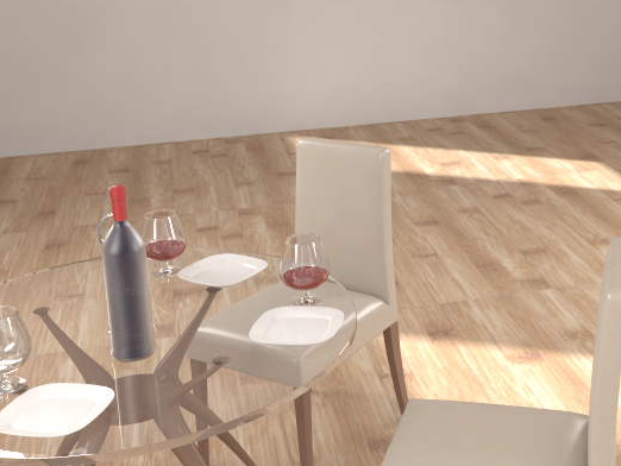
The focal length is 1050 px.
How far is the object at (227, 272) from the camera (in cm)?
310.0
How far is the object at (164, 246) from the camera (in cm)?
312.7
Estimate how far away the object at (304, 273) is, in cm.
288.3
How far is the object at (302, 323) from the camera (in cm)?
271.1
